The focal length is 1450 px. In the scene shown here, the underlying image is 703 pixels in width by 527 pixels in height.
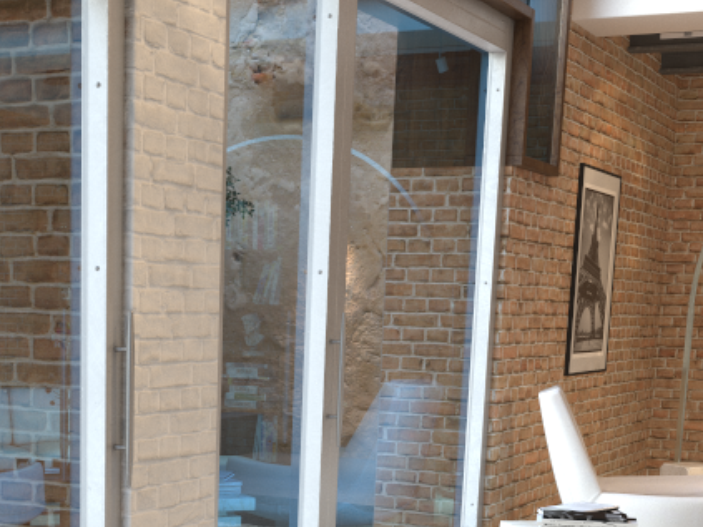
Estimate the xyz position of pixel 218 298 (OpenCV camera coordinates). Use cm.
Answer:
(-43, 11, 475)

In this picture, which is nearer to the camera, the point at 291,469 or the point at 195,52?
the point at 195,52

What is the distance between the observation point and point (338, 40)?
566cm

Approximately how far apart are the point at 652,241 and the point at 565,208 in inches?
89.3

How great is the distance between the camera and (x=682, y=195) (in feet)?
36.0

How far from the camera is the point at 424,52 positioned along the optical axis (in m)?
6.65

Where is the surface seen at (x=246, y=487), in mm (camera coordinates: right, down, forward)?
(-368, 786, 5174)

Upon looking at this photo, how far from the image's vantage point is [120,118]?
4.28 m

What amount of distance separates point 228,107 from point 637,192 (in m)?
5.51

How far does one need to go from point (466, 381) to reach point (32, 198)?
374 centimetres

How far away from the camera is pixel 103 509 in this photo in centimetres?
419

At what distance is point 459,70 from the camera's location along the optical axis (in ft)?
23.2

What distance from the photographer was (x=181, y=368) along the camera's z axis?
4.54 m

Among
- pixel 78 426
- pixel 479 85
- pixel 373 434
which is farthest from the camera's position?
pixel 479 85

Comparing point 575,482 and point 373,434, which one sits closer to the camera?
point 373,434

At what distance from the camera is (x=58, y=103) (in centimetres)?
411

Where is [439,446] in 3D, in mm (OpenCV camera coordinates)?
(430, 866, 7043)

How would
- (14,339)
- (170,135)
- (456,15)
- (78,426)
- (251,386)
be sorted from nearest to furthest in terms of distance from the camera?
(14,339) < (78,426) < (170,135) < (251,386) < (456,15)

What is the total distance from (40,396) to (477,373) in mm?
3776

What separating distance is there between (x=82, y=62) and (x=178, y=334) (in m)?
0.84

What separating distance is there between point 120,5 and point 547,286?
440 cm

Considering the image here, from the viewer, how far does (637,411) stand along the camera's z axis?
10523 mm

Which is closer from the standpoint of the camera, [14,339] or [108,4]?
[14,339]
